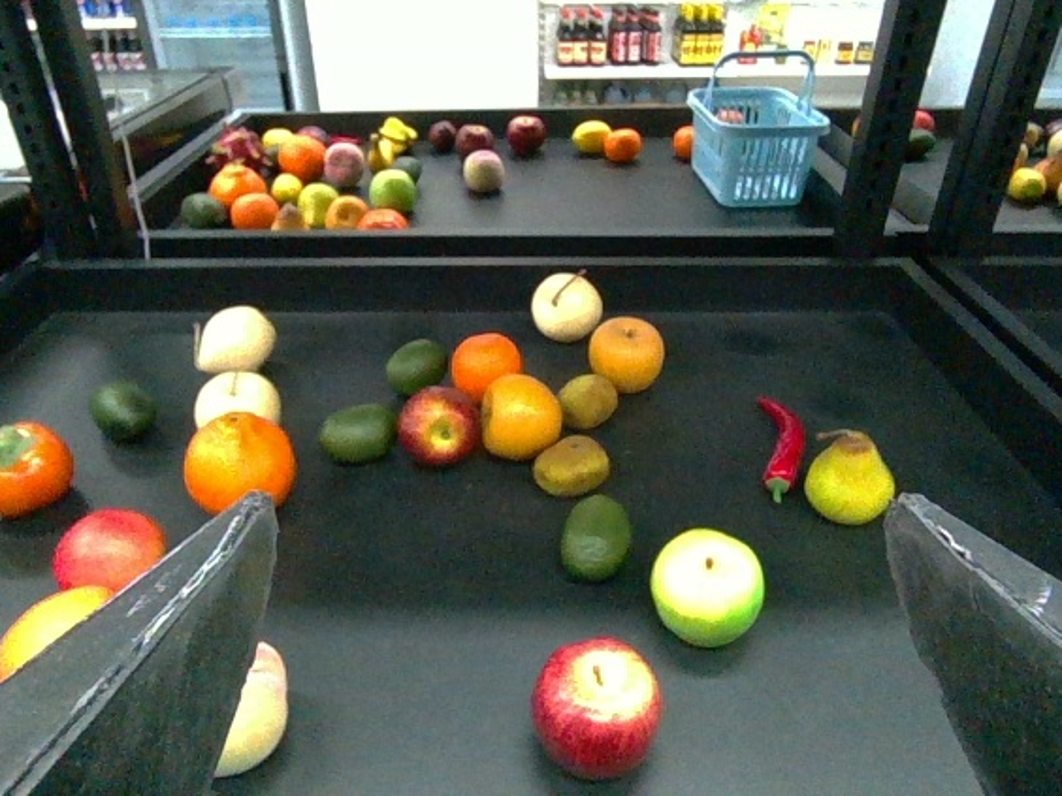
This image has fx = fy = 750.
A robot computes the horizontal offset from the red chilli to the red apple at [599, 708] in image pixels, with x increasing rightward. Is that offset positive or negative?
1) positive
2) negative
2)
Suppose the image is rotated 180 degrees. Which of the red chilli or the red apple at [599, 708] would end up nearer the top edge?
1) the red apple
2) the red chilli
1)
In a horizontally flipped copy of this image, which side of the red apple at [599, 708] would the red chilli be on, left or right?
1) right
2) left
2)
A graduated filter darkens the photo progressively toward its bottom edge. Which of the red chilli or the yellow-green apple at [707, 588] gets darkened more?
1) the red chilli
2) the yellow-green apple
2)
